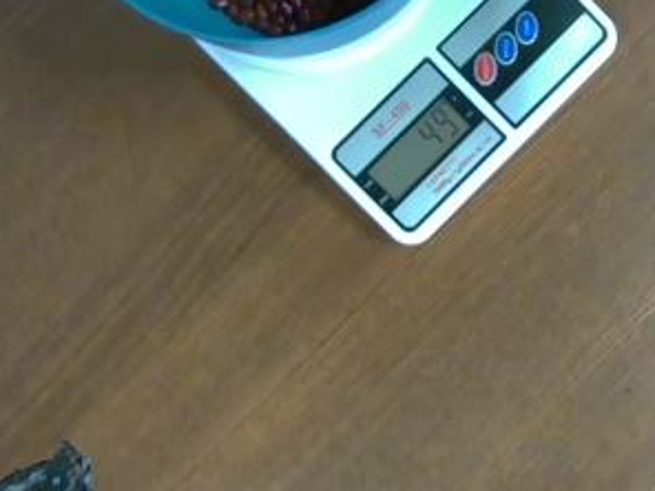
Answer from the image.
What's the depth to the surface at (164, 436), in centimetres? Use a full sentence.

Seen from the camera, the surface at (164, 436) lies at a depth of 37.7 centimetres.

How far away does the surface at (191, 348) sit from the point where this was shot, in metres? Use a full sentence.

The estimated depth of the surface at (191, 348) from the camera is 0.379 metres.

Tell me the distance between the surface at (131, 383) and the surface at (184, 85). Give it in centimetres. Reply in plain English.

Straight-line distance, the surface at (131, 383) to the surface at (184, 85): 15.7 centimetres.

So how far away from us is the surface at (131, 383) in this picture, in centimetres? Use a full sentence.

From the lens, the surface at (131, 383) is about 38.2 centimetres away.

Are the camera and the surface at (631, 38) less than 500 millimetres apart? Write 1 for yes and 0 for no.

1

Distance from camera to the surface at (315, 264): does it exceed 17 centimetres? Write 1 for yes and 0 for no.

1

